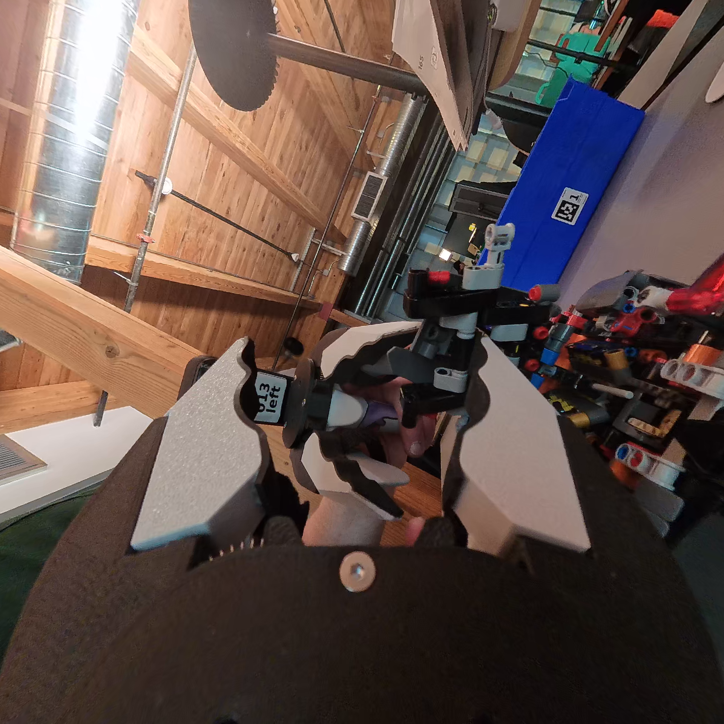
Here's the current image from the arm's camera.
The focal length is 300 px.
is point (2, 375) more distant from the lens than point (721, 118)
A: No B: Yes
B: Yes
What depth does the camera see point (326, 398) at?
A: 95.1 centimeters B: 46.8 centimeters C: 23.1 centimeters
C: 23.1 centimeters
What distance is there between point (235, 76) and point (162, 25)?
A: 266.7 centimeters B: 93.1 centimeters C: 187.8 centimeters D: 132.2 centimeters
C: 187.8 centimeters
